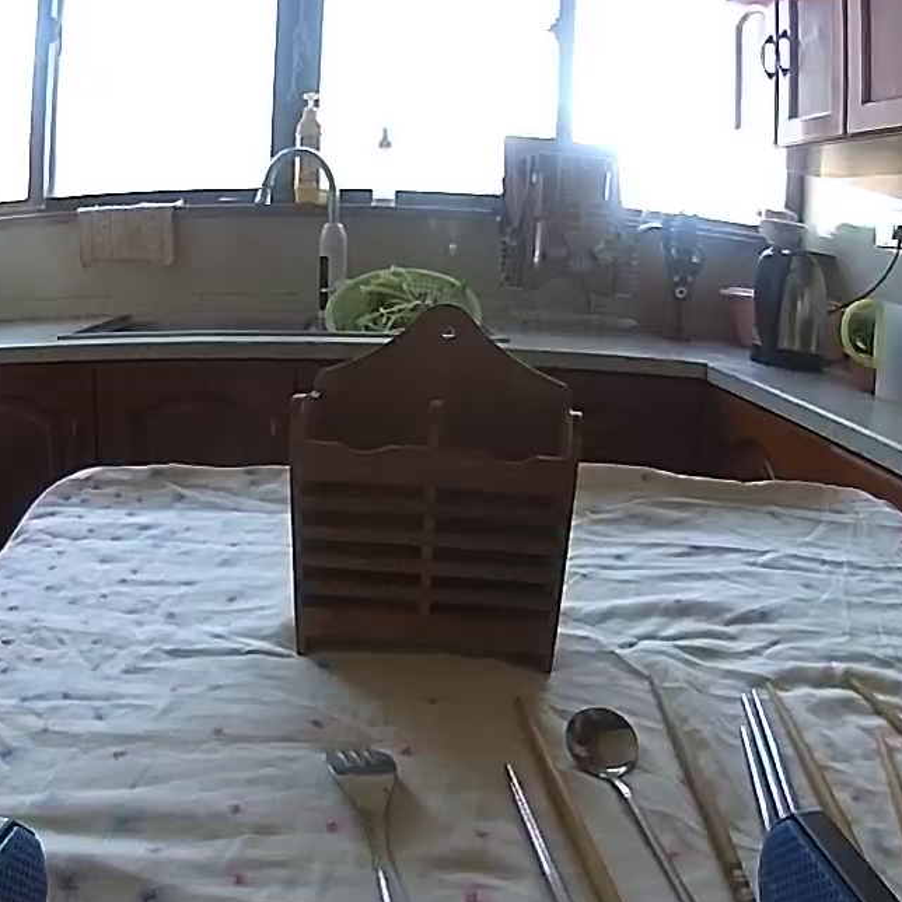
Q1. Camera distance of the wooden utensil at 730,867?
A1. approximately 30.4cm

Q2. Camera distance of the brown holder?
A2. approximately 42.7cm

Q3. Camera distance of the thin wooden stick at 551,779?
A3. approximately 36.2cm

